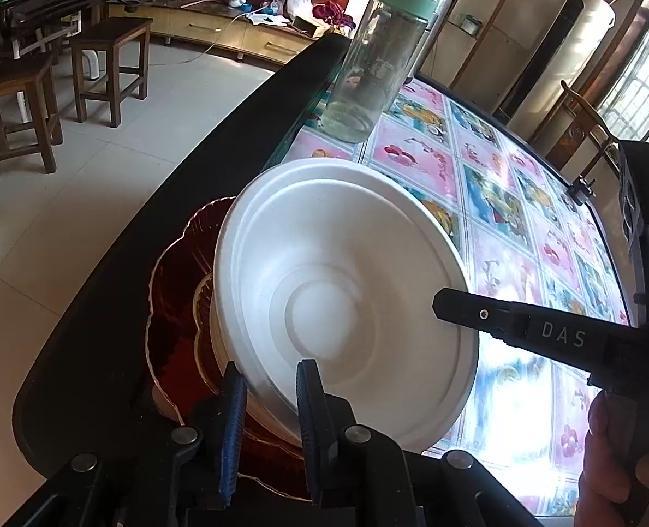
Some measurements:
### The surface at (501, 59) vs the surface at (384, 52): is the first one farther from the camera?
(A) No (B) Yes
B

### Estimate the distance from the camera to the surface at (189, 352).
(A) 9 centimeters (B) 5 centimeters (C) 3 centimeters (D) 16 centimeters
D

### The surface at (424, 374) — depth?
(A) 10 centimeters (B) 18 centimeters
B

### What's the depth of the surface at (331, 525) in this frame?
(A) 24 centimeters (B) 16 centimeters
B

